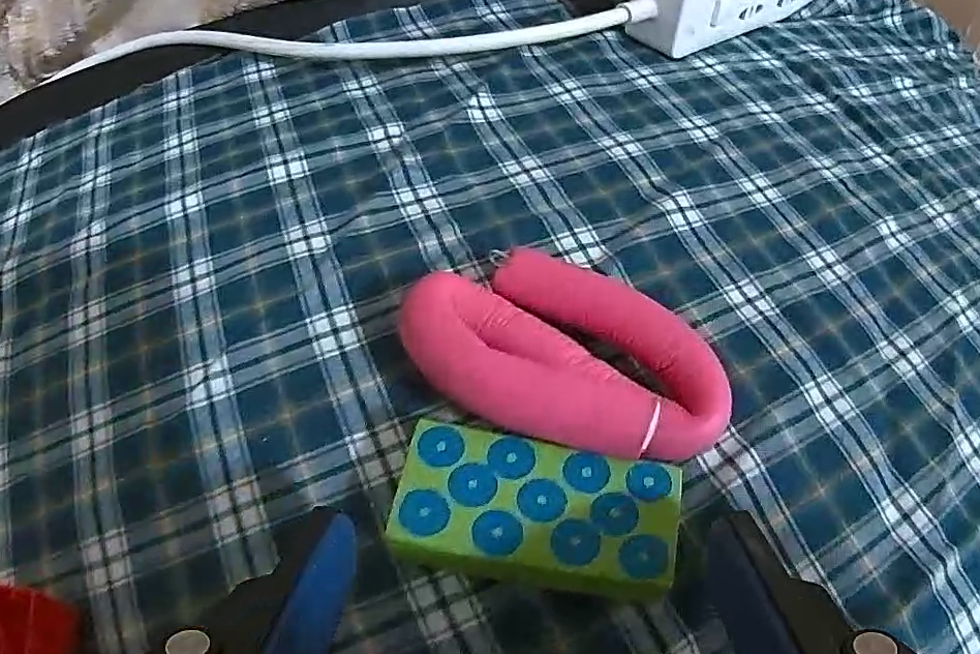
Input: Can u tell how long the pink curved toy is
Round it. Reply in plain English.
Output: The physical length of the pink curved toy comes to roughly 8 centimeters.
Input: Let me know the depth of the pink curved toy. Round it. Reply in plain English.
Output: The pink curved toy appears at a camera distance of 14 centimeters.
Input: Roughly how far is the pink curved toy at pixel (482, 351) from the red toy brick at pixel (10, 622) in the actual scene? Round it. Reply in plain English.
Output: The red toy brick at pixel (10, 622) lies at a distance from the pink curved toy at pixel (482, 351) of about 13 centimeters.
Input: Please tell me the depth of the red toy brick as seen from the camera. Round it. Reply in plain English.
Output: The picture puts the red toy brick at a depth of 9 centimeters.
